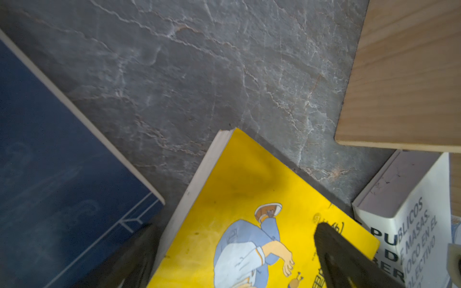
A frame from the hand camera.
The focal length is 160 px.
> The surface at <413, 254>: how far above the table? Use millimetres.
41 millimetres
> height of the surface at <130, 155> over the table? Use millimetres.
0 millimetres
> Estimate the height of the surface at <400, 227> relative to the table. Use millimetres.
40 millimetres
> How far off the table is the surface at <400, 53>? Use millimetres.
41 millimetres
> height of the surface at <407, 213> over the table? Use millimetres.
40 millimetres
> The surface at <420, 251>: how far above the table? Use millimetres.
42 millimetres
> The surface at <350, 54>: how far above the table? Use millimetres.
0 millimetres
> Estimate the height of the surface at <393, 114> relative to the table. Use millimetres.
46 millimetres
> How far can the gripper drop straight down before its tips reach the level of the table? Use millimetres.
26 millimetres
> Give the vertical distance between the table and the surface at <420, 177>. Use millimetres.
40 millimetres
